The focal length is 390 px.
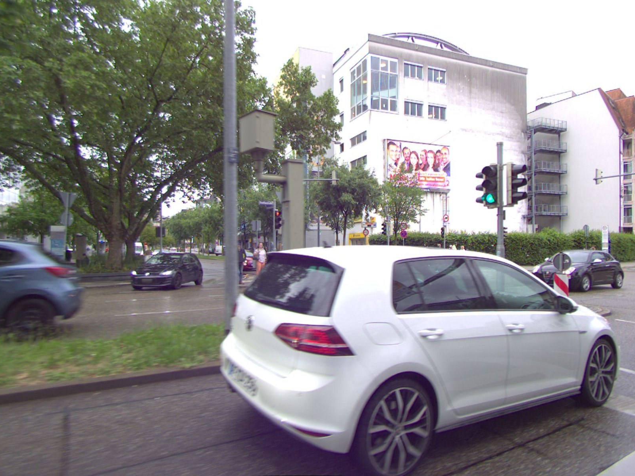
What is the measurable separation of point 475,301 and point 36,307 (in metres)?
6.00

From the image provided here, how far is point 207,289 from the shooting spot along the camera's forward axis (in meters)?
14.2

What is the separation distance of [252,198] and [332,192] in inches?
363

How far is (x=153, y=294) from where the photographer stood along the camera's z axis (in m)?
12.3

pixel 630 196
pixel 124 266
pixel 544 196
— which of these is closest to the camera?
pixel 124 266

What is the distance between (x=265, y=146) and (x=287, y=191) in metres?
0.73

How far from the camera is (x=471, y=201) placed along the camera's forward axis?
52395mm

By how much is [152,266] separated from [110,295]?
8.62 meters

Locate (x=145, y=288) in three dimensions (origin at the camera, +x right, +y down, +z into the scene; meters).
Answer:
(-6.44, 1.83, 14.39)

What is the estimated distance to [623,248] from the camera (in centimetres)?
4262

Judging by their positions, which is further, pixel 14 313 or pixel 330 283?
pixel 14 313

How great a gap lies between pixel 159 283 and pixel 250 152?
1037 cm

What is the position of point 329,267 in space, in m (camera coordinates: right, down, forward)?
(0.07, 0.19, 2.55)

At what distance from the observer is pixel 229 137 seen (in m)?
5.20

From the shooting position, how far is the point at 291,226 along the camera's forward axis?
19.6 ft

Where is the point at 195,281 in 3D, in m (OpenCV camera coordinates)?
(-5.53, 1.91, 17.49)

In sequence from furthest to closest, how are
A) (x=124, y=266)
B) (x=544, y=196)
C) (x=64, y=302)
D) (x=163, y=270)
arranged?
1. (x=544, y=196)
2. (x=124, y=266)
3. (x=163, y=270)
4. (x=64, y=302)

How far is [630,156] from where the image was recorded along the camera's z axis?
174ft

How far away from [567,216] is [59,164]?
61215 millimetres

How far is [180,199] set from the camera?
3581 cm

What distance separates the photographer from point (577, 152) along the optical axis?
55421mm

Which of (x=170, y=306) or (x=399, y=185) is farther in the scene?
(x=399, y=185)

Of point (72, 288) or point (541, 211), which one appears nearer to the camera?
point (72, 288)
